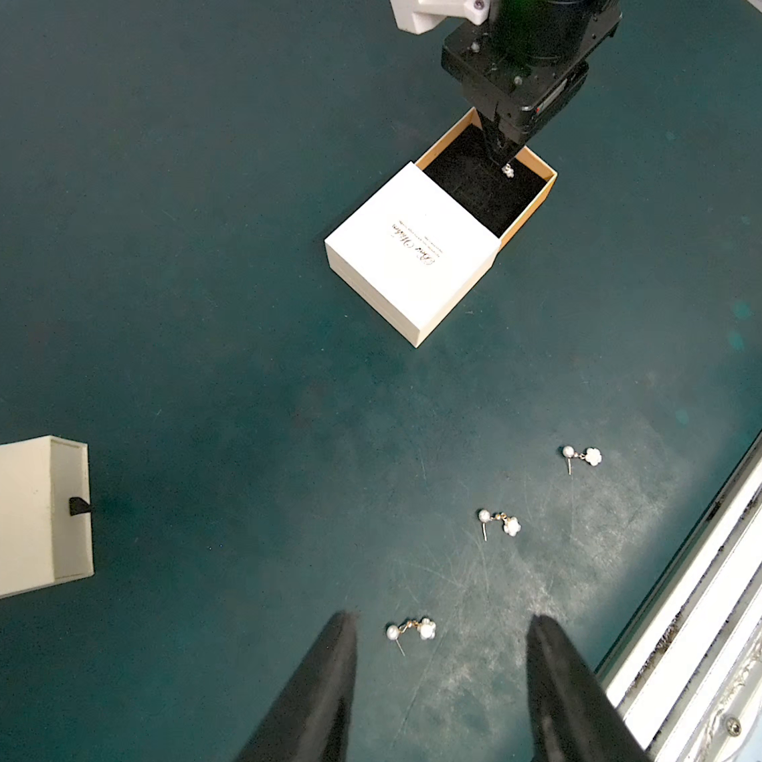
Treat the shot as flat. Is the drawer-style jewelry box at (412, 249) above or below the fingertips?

Above

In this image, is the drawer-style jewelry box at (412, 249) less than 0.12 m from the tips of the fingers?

No

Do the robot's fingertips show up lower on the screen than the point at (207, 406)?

Yes

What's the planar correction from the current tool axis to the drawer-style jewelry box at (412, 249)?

0.022 m to the left, 0.026 m up

